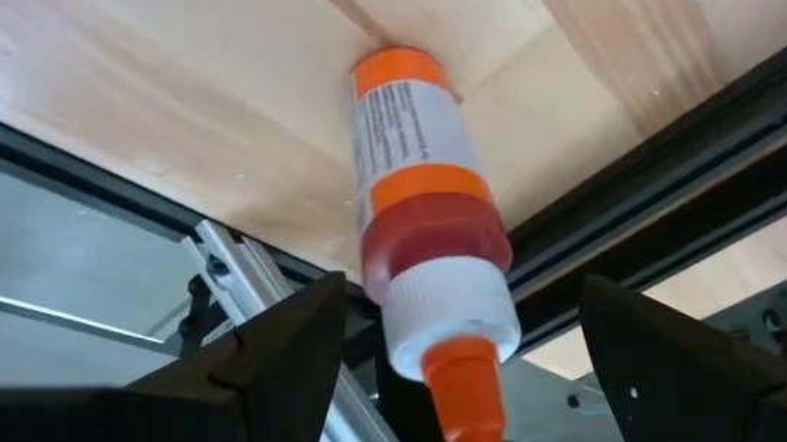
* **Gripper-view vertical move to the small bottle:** up
